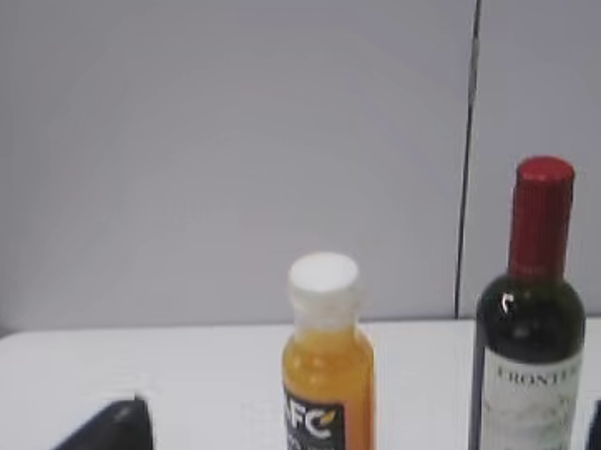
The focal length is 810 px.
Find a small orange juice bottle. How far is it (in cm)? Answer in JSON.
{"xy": [326, 351], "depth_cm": 40.9}
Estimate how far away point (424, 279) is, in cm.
68.0
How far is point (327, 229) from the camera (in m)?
0.655
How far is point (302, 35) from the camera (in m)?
0.575
